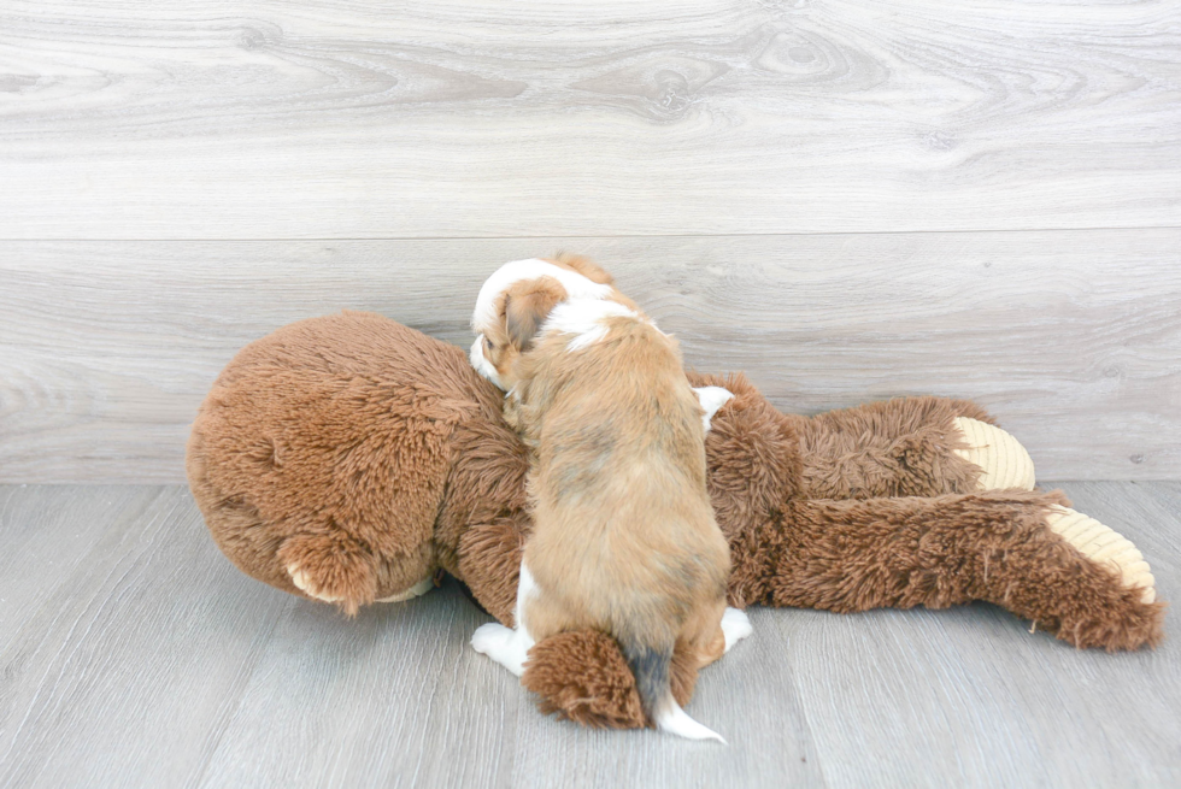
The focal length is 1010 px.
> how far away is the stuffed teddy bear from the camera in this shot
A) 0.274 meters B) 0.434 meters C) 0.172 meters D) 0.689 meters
D)
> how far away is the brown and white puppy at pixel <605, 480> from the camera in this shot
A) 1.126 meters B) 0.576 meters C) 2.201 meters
B)
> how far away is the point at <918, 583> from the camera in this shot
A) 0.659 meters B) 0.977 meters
A)
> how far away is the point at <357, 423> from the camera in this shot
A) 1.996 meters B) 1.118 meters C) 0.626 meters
C)
